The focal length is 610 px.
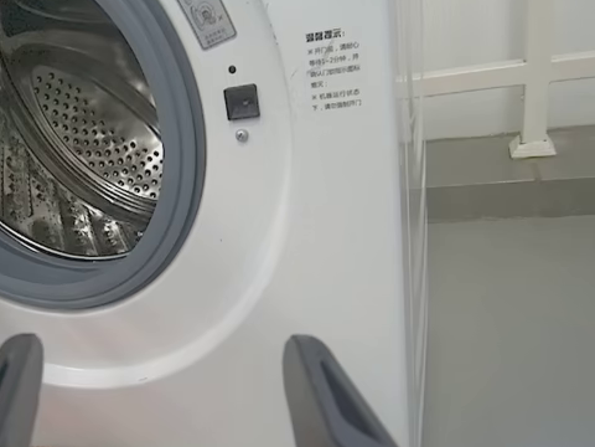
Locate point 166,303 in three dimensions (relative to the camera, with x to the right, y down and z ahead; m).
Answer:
(-0.105, 0.065, 0.482)

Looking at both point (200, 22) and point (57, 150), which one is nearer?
point (200, 22)

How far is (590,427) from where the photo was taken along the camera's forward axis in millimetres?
714

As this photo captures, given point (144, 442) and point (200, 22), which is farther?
point (144, 442)

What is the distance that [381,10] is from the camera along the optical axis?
1.126 ft

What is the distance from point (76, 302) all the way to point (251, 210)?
0.617 feet

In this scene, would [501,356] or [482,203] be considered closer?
[501,356]

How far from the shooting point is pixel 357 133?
0.373m

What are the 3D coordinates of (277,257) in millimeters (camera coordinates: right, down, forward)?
(-15, 23, 422)

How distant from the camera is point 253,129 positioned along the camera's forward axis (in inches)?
15.79

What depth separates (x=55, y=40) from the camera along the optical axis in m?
0.691

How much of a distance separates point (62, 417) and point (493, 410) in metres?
0.482

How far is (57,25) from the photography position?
675mm

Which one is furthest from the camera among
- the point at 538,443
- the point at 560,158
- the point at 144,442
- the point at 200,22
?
the point at 560,158

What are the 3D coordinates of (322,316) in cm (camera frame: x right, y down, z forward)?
(1.6, 6.4, 43.4)

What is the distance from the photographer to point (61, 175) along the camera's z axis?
2.440ft

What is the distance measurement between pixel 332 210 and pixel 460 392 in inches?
18.08

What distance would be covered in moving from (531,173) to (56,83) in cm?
76.5

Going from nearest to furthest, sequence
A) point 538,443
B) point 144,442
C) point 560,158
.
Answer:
point 144,442 → point 538,443 → point 560,158

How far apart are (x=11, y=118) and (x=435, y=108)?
0.738 m

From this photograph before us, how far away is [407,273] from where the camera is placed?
1.362 feet

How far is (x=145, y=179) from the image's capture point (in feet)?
2.521

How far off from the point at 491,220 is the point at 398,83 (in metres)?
0.791
